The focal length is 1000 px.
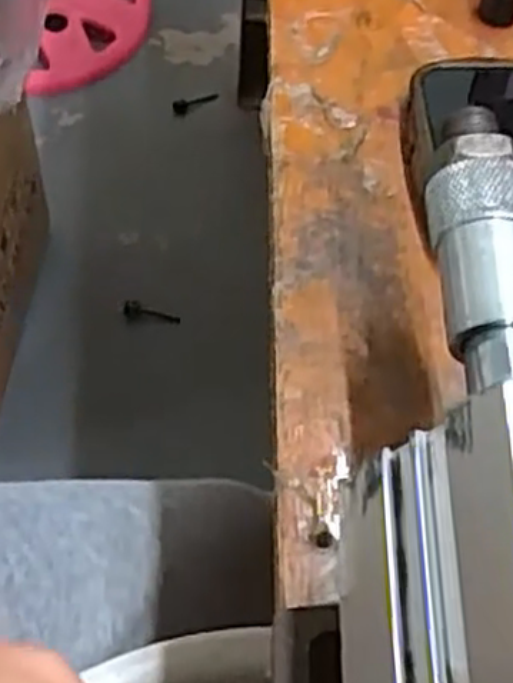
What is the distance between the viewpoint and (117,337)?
111.8cm

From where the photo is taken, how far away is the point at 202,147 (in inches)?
48.44

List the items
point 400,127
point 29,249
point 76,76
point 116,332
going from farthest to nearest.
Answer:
point 76,76 > point 116,332 > point 29,249 > point 400,127

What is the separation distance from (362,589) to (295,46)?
0.684 feet

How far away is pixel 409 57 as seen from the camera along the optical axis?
336mm

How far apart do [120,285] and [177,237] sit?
0.087 m

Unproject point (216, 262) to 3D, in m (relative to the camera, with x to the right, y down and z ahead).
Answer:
(-0.046, -0.092, 1.139)

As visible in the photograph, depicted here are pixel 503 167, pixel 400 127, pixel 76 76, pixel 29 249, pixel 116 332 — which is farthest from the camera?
pixel 76 76

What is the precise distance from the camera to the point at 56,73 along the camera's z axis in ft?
4.106

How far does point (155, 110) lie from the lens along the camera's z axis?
1.256 metres

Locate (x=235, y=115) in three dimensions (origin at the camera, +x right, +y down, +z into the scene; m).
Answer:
(-0.028, -0.290, 1.260)

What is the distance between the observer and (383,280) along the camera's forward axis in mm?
290

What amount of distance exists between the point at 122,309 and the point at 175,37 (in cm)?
43.9

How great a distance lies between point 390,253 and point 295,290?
0.032 m

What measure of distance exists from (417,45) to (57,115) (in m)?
0.966

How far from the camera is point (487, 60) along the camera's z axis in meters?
0.323

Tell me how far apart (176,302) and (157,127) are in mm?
261

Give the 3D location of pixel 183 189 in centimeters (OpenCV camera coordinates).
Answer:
(-8.7, -18.4, 119.0)

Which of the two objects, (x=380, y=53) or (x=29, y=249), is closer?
(x=380, y=53)

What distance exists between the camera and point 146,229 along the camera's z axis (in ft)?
3.814

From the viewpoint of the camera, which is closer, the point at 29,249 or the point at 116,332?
the point at 29,249

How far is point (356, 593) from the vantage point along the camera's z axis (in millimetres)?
187

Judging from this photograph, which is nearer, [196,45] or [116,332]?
[116,332]
